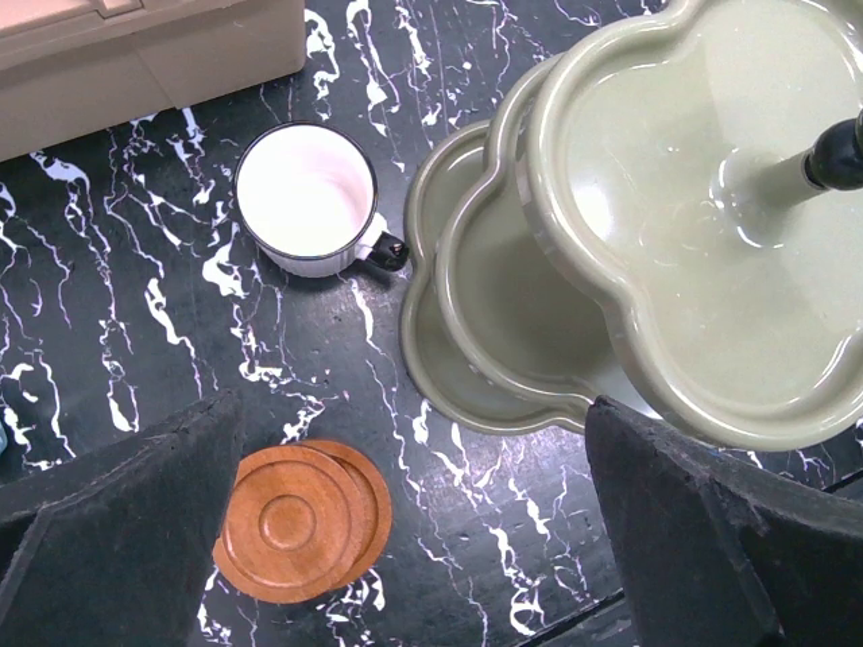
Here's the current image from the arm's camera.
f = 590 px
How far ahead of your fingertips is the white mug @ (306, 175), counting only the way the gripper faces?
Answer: 8.7 in more.
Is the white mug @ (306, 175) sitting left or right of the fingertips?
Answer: Left, judging by the image.
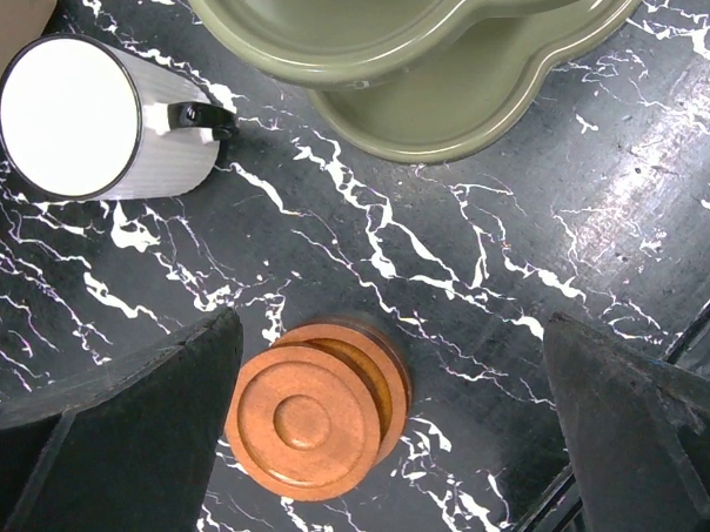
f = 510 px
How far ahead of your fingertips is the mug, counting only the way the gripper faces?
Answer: 5.6 in more.
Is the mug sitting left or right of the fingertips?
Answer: Left, judging by the image.
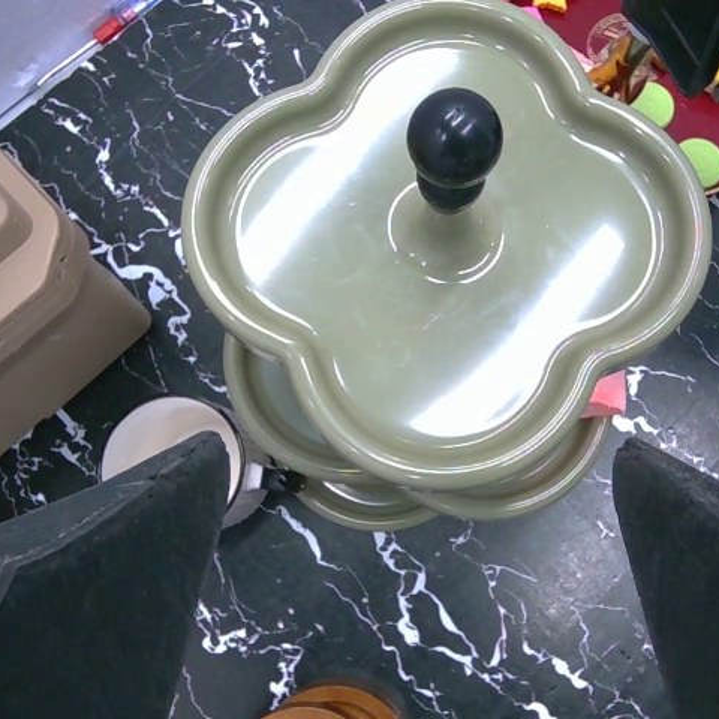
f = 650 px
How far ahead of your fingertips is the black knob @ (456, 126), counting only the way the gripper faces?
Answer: 3.6 in more.
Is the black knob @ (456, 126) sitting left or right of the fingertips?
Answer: Right, judging by the image.
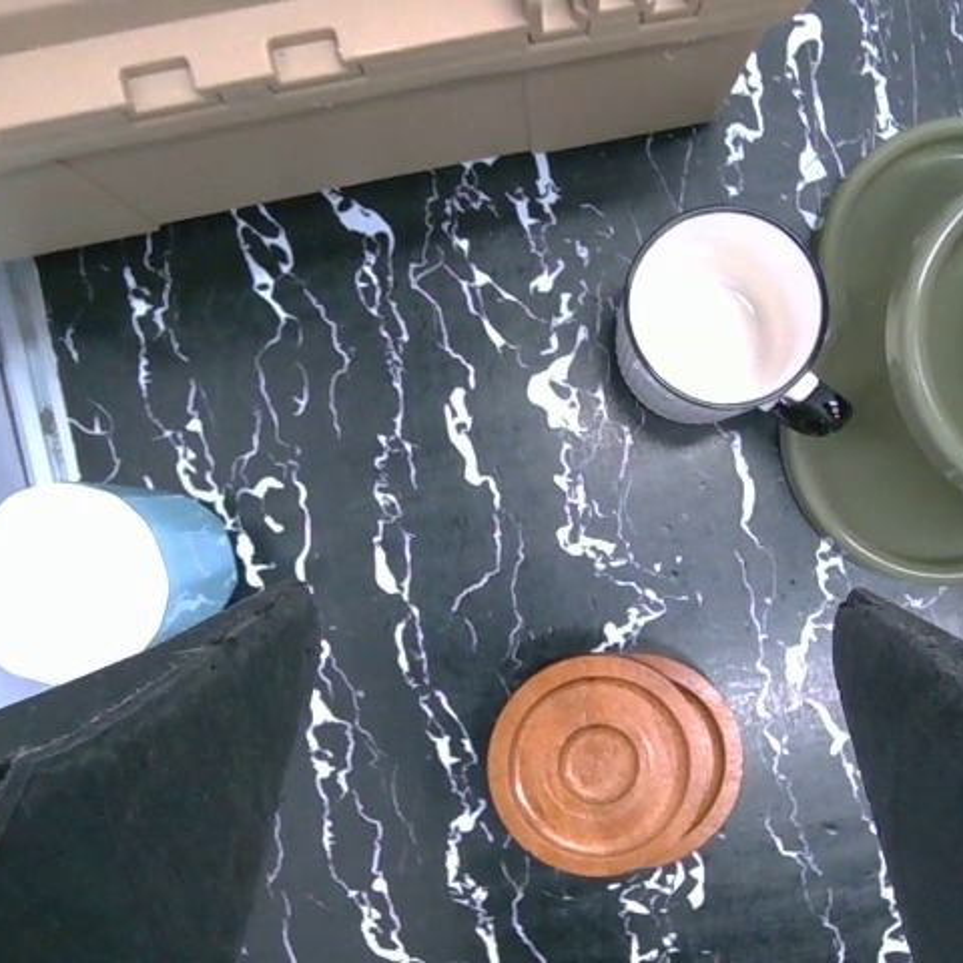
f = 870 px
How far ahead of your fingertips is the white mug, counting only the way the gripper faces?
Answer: 8.5 in more.
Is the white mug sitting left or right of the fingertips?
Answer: Right, judging by the image.
